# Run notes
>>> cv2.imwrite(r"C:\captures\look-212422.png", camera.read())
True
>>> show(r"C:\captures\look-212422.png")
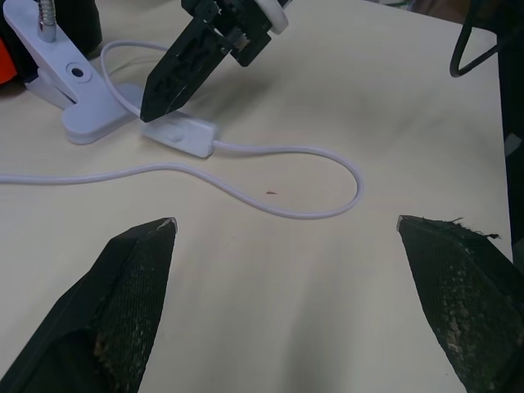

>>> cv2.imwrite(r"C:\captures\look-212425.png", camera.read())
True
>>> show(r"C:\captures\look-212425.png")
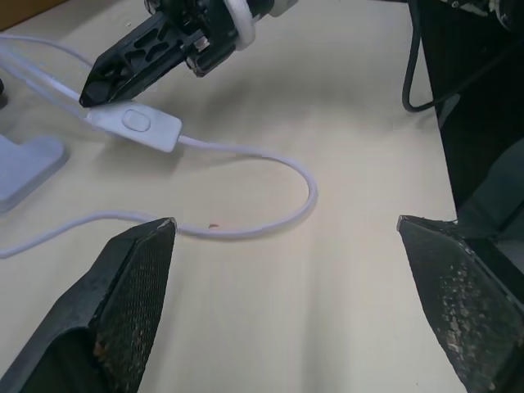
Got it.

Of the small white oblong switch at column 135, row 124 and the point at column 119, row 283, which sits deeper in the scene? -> the small white oblong switch at column 135, row 124
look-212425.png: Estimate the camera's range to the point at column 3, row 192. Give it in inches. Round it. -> 8 inches
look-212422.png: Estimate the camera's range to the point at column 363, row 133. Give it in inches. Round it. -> 11 inches
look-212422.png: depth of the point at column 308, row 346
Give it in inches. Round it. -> 6 inches
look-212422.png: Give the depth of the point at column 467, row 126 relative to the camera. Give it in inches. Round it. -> 12 inches
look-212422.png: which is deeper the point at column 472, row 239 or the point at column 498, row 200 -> the point at column 498, row 200
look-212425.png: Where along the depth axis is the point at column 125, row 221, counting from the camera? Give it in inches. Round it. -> 8 inches
